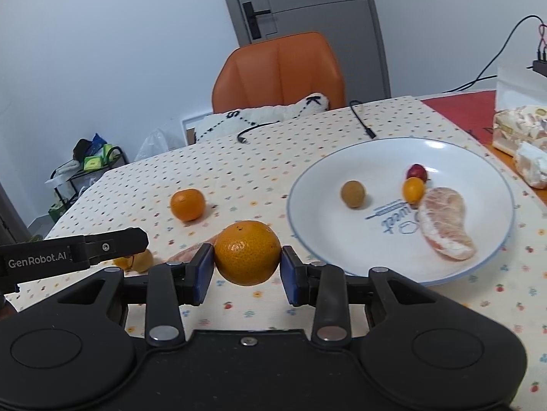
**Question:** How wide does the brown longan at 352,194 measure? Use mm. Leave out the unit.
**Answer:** 28

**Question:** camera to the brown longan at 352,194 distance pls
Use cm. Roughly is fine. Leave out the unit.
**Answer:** 26

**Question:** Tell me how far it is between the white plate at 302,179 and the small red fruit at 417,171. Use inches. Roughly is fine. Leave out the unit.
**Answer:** 5

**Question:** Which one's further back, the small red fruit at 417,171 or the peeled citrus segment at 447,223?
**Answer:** small red fruit

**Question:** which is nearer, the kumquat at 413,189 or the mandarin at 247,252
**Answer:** mandarin

